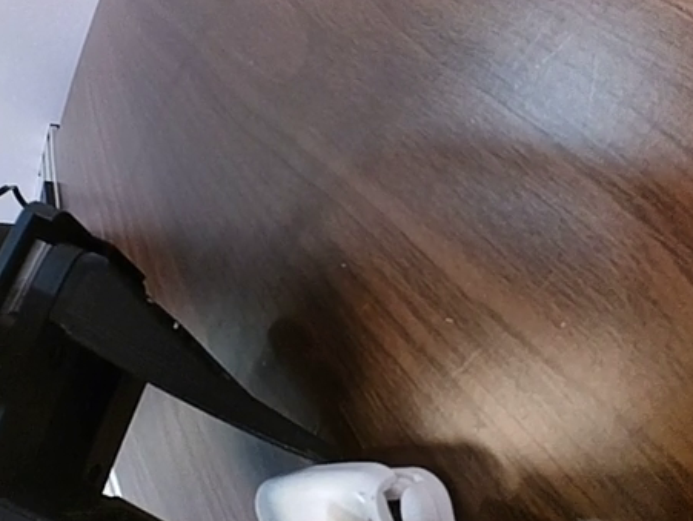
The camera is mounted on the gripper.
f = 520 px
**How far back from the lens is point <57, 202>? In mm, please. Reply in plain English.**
Its depth is about 483 mm.

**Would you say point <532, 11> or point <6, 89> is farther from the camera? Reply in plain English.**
The more distant is point <6, 89>.

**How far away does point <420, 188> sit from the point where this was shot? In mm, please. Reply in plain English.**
I'd say 120 mm.

